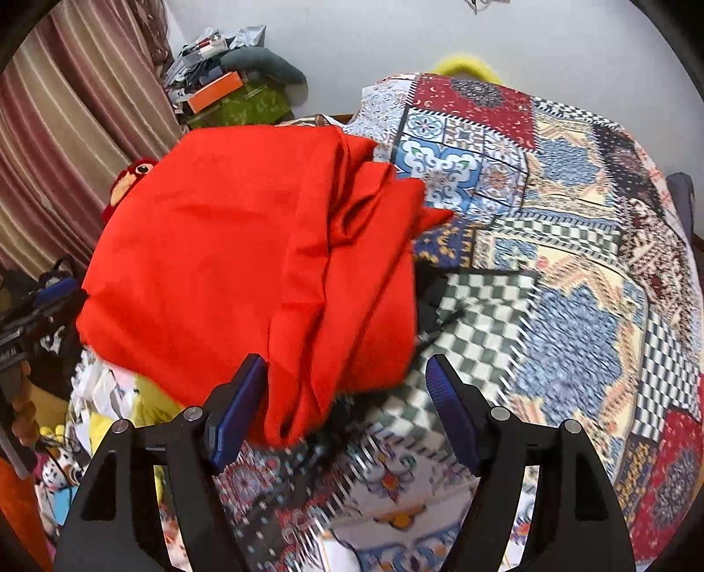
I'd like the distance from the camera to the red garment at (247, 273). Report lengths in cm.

about 14.8 cm

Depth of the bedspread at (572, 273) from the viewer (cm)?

about 20.1 cm

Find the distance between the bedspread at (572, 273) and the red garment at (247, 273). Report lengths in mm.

about 291 mm

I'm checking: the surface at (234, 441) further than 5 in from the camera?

no

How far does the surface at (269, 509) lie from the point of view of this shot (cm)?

about 19.3 cm

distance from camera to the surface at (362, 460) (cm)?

about 19.4 cm

